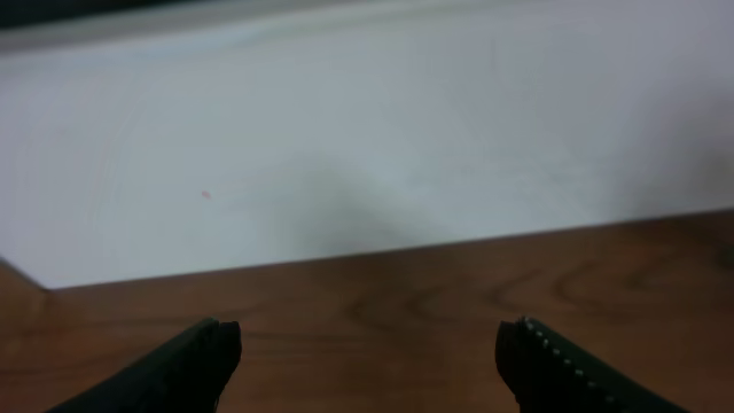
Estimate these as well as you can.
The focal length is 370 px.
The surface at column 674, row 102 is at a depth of 43.3 cm.
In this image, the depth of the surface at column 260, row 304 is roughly 56.3 cm.
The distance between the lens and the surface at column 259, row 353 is 51.1 cm.
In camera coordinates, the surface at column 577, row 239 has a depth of 57.8 cm.
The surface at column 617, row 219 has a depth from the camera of 58.7 cm.
